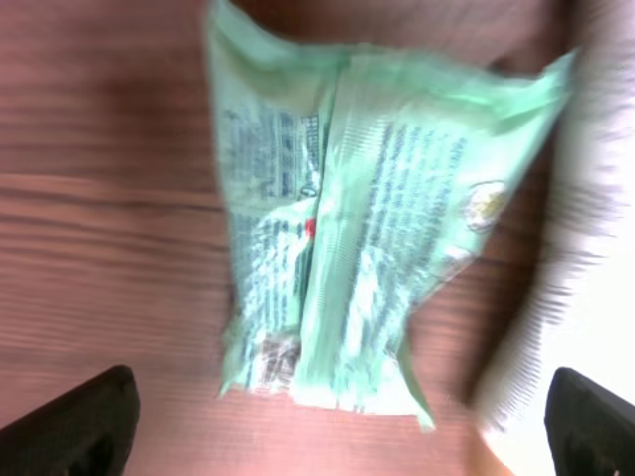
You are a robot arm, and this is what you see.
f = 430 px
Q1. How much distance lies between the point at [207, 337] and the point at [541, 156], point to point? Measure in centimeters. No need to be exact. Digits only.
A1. 13

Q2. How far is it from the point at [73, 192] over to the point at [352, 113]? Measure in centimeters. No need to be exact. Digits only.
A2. 10

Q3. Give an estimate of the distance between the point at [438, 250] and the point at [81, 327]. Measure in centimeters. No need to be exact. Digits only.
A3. 14

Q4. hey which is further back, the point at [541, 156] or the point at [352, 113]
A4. point at [541, 156]

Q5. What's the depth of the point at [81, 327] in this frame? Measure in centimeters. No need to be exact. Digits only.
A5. 16

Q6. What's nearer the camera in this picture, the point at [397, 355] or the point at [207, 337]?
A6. point at [397, 355]

